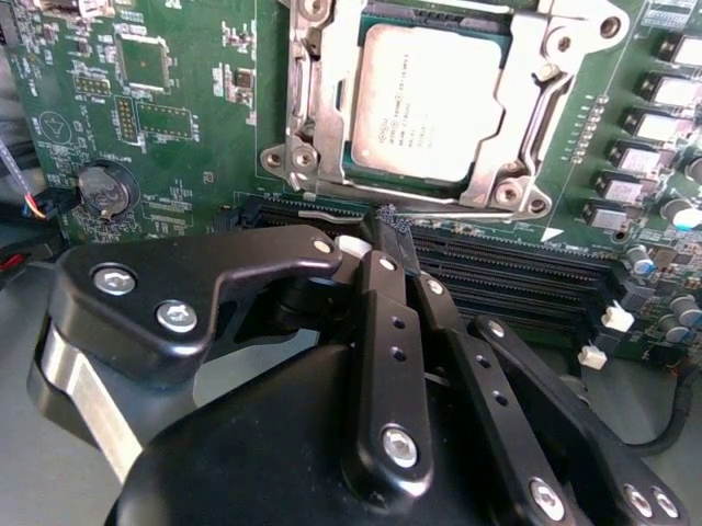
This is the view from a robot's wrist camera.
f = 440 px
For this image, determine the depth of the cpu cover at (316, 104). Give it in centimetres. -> In this image, the depth of the cpu cover at (316, 104) is roughly 13.5 centimetres.
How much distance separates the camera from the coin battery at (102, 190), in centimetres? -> The camera sees the coin battery at (102, 190) at a depth of 16.6 centimetres.
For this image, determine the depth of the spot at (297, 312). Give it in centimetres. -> The z-distance from the camera to the spot at (297, 312) is 11.3 centimetres.
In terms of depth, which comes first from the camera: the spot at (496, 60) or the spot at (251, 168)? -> When the spot at (496, 60) and the spot at (251, 168) are compared by distance to the camera, the closer is the spot at (496, 60).
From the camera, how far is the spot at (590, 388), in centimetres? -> In this image, the depth of the spot at (590, 388) is roughly 17.3 centimetres.
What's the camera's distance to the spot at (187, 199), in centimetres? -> The depth of the spot at (187, 199) is 17.0 centimetres.
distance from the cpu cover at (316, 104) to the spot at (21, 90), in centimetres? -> The spot at (21, 90) lies at a distance from the cpu cover at (316, 104) of about 11.0 centimetres.
